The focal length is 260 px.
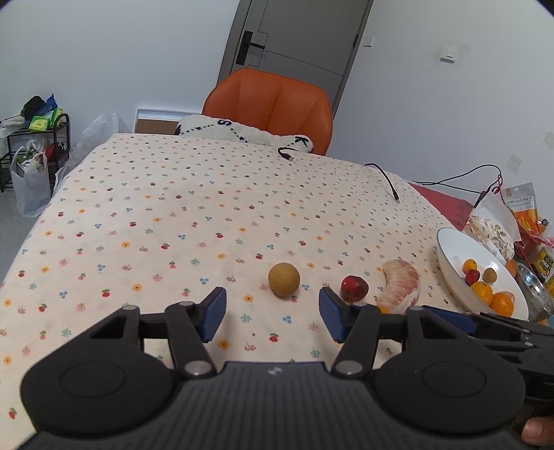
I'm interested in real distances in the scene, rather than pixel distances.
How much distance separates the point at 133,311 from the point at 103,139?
152.8 centimetres

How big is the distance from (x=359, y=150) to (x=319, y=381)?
1655mm

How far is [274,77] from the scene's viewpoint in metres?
0.888

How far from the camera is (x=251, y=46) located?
4.317 ft

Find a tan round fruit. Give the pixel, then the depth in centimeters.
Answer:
(284, 279), 20.0 centimeters

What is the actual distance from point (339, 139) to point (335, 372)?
185.1cm

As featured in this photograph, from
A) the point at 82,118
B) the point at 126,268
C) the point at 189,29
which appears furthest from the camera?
the point at 82,118

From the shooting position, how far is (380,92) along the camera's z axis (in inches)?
51.64

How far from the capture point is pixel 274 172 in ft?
1.388

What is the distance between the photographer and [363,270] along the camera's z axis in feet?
0.887

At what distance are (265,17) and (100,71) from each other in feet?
3.574

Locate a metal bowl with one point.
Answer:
[535,291]

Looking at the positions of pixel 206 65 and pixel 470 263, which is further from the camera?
pixel 206 65

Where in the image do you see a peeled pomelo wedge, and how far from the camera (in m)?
(400,287), 0.236 m

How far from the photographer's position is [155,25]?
1052 mm

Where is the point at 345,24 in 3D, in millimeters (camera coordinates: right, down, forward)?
(496, -1463, 1328)

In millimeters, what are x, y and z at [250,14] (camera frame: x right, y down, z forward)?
(-148, -1347, 1168)

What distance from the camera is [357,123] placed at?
60.35 inches

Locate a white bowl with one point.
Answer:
(450,256)

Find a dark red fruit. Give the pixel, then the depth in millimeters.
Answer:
[354,288], 214 millimeters

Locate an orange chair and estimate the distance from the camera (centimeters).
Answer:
(270,107), 90.3 centimeters

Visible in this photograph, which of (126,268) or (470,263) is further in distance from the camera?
(470,263)

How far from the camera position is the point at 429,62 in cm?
93.6
